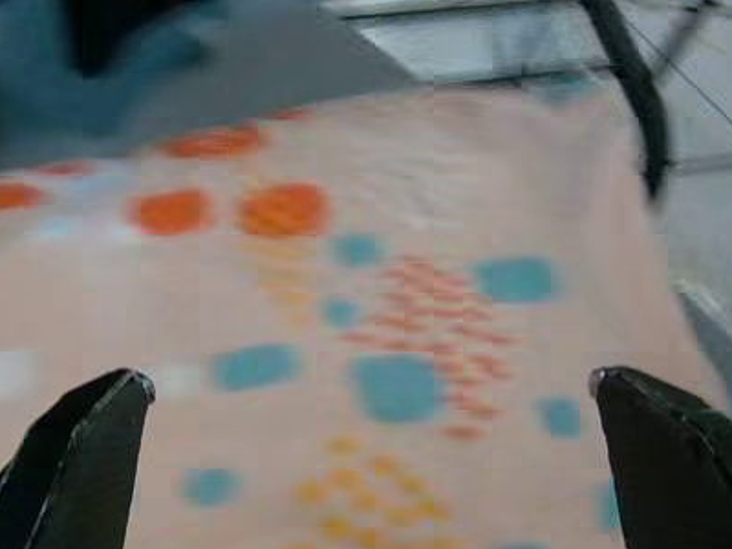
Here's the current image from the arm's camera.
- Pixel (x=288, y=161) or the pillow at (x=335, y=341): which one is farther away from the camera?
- pixel (x=288, y=161)
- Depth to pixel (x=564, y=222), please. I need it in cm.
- 32.7 centimetres
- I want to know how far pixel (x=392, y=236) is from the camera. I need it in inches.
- 10.7 inches
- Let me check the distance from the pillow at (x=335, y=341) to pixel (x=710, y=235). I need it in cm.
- 82.5 centimetres
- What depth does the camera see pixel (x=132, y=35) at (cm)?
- 46.8 centimetres
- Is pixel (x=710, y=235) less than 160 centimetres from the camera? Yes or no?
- yes
